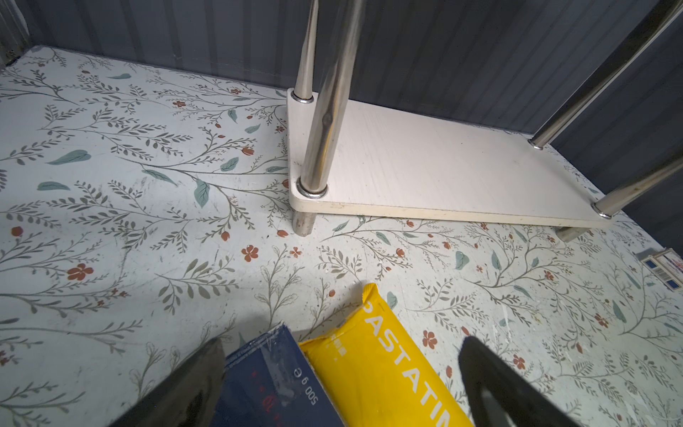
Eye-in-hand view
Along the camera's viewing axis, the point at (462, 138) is 0.391m out.
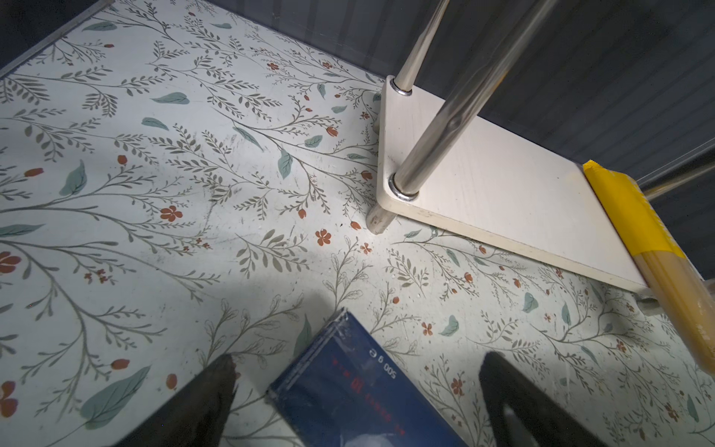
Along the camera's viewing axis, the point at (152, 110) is 0.247m out.
